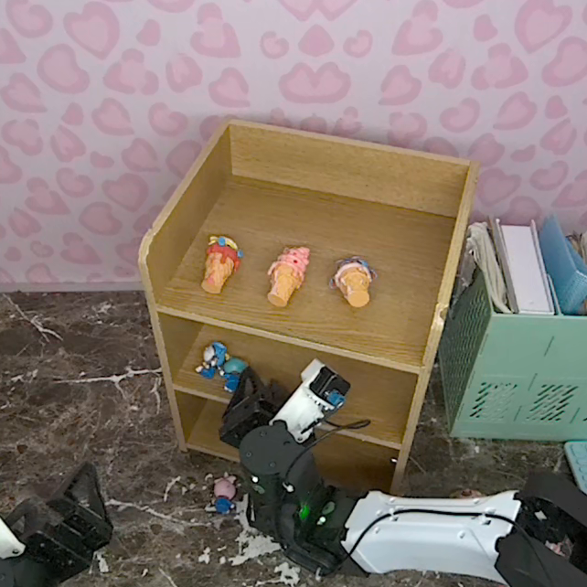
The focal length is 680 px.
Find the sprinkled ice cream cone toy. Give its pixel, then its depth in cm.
(224, 257), 77.2 cm
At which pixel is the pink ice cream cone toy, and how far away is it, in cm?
(284, 274), 75.7 cm
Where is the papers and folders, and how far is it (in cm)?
(537, 267), 88.1 cm
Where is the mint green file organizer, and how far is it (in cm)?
(508, 375), 90.9 cm
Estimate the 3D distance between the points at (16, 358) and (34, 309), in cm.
11.4
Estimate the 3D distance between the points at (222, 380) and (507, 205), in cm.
60.8
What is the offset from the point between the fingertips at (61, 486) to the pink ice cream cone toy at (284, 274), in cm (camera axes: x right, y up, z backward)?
23.1, 22.4, -5.0
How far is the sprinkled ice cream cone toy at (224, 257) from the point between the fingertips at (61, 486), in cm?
30.2
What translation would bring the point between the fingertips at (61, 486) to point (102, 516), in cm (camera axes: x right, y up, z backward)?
5.9, -1.3, 6.7
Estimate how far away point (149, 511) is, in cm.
96.0
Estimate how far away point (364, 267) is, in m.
0.756
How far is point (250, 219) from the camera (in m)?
0.868
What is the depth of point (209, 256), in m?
0.779
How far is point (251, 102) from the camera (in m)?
1.016
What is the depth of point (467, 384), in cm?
93.3
